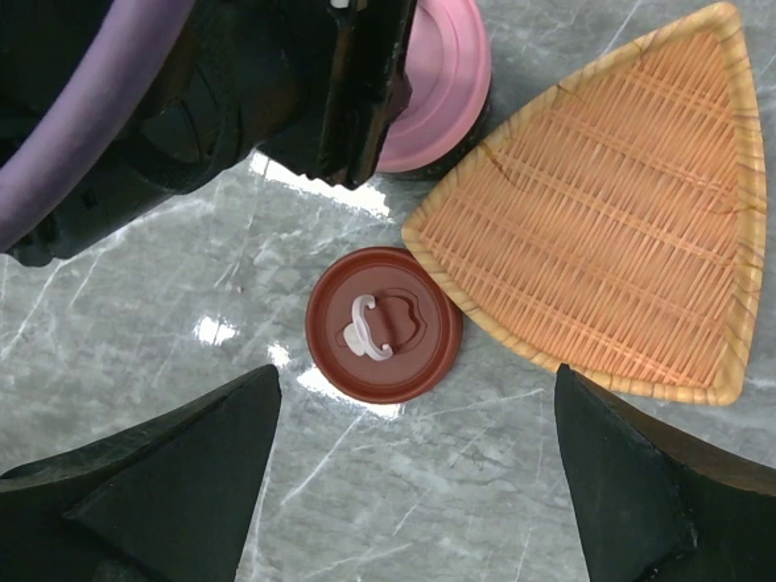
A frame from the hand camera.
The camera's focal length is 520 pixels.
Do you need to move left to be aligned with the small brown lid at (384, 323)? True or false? true
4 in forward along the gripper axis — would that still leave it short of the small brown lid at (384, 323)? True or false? true
